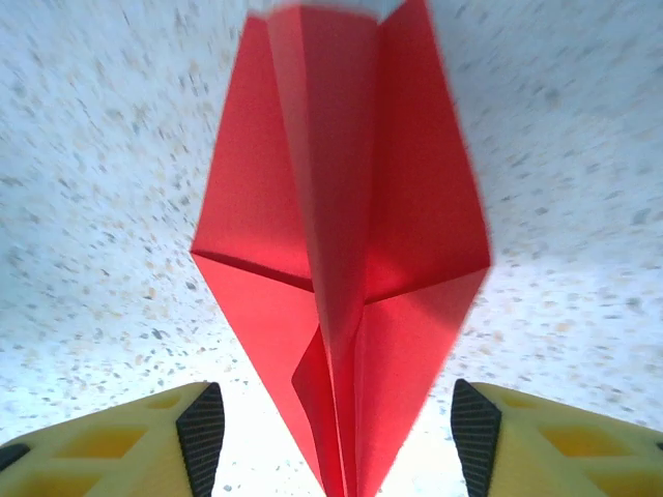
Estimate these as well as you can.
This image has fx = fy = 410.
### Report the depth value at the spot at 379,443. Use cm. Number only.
15.0

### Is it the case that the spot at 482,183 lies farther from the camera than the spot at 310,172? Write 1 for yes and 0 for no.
1

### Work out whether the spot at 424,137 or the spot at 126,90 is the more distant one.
spot at 126,90

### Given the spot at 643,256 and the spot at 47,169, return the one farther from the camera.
spot at 47,169

